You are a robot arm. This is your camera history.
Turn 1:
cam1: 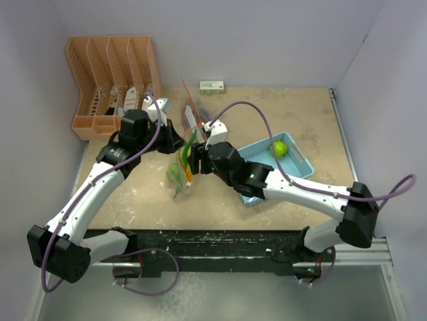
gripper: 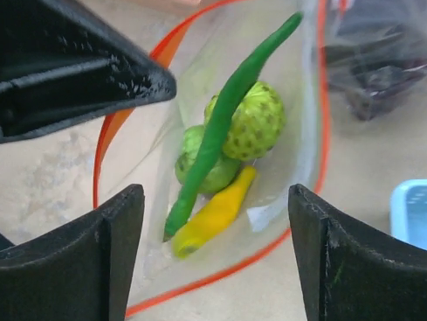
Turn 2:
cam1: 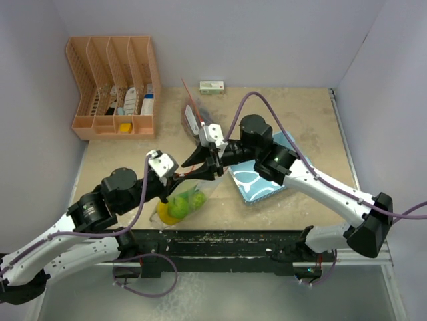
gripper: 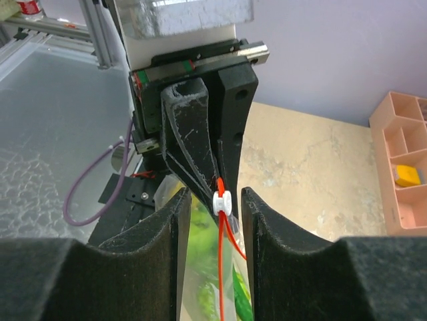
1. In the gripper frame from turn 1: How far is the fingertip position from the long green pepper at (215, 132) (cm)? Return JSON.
{"answer_cm": 13.1}
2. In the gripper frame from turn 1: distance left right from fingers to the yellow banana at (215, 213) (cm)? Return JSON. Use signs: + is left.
{"left_cm": 0.2}
